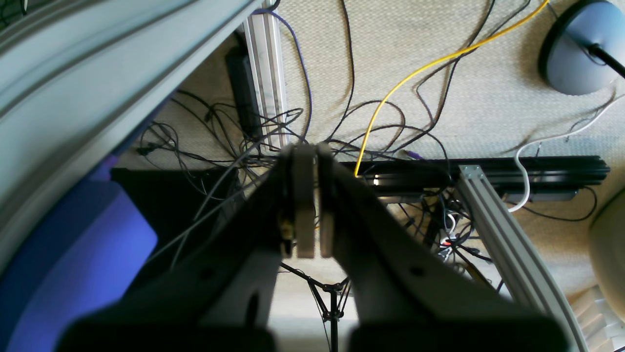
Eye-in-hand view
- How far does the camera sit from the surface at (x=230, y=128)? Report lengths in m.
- Maybe 0.733 m.
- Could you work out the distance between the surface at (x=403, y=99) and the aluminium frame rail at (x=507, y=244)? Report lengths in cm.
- Approximately 38.5 cm.
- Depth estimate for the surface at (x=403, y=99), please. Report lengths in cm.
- 63.9 cm or so.
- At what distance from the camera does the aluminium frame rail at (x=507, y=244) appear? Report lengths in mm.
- Somewhere near 551 mm.
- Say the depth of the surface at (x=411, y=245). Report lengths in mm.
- I'd say 66 mm.
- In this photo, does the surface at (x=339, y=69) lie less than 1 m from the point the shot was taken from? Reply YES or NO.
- YES
